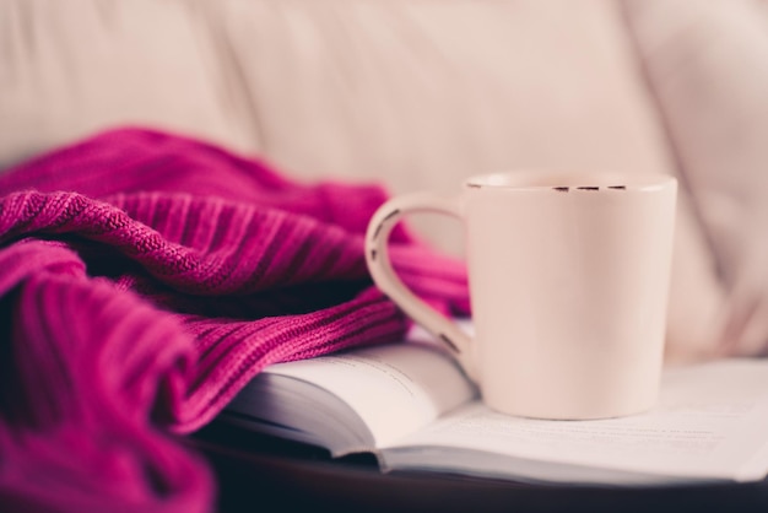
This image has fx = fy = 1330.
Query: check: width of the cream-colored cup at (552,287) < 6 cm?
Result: no
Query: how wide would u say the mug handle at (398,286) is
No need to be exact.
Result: 5 cm
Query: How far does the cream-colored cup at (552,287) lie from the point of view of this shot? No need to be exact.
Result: 51 cm
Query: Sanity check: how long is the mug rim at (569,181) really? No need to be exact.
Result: 9 cm
